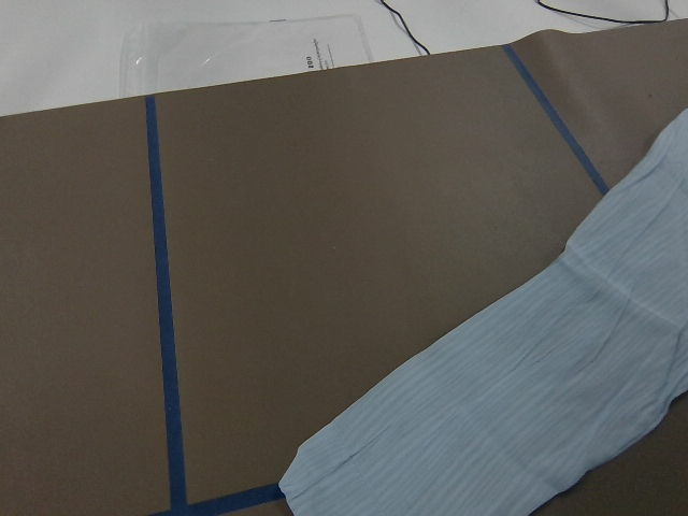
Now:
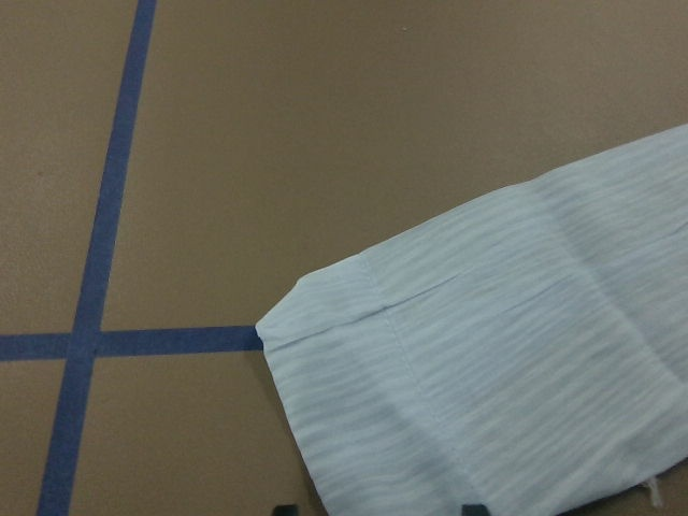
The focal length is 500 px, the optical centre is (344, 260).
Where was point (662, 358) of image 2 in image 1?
[511, 456]
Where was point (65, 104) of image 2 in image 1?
[126, 351]
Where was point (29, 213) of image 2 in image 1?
[124, 436]
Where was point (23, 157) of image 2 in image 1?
[109, 396]
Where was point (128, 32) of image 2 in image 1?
[154, 286]
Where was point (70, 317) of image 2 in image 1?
[168, 501]
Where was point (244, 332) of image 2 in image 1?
[272, 488]
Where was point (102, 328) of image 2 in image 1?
[189, 502]
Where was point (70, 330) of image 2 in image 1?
[169, 508]
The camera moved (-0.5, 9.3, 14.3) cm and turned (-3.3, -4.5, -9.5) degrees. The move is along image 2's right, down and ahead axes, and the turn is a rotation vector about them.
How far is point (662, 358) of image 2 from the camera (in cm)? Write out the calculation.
Match in image 1: (511, 456)
Lens distortion: small
With the camera's turn undone = (511, 456) rotated by (3.3, 4.5, 9.5) degrees = (518, 456)
Disparity in x = 518 - 662 = -144 px
Pixels from centre = 518 - 344 = 174 px
Depth = (focal length × move right - pixels from centre × move ahead) / disparity = (500 × (-0.5) - 174 × 14.3) / (-144) = (-250 - 2488.2) / (-144) = -2738.2 / (-144) = 19.0 cm
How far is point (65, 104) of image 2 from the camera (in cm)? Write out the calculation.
Match in image 1: (126, 351)
Lens distortion: small
With the camera's turn undone = (126, 351) rotated by (3.3, 4.5, 9.5) degrees = (163, 287)
Disparity in y = 287 - 104 = 183 px
Pixels from centre = 287 - 260 = 27 px
Depth = (focal length × move down - pixels from centre × move ahead) / disparity = (500 × 9.3 - 27 × 14.3) / 183 = (4650 - 386.1) / 183 = 4263.9 / 183 = 23.3 cm
